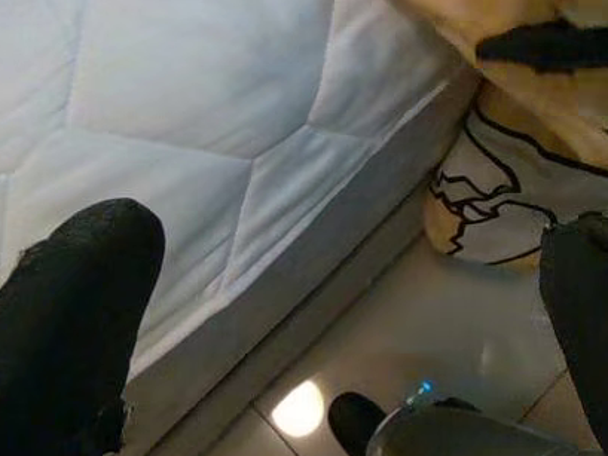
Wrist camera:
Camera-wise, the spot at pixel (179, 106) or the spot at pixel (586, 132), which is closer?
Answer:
The closer one is the spot at pixel (179, 106).
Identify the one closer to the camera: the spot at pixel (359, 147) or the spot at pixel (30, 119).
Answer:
It looks like the spot at pixel (30, 119) is nearer.
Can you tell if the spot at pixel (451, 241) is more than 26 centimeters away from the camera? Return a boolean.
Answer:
True
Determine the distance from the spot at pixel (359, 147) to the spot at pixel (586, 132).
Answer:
They're about 12.7 centimeters apart.
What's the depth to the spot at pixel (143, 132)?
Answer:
The spot at pixel (143, 132) sits about 28.6 centimeters away.
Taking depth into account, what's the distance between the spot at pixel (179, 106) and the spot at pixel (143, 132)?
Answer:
Roughly 2.1 centimeters in a straight line.
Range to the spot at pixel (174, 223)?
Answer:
The depth is 29.9 centimeters.
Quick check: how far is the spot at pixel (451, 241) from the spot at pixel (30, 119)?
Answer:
approx 44.5 centimeters
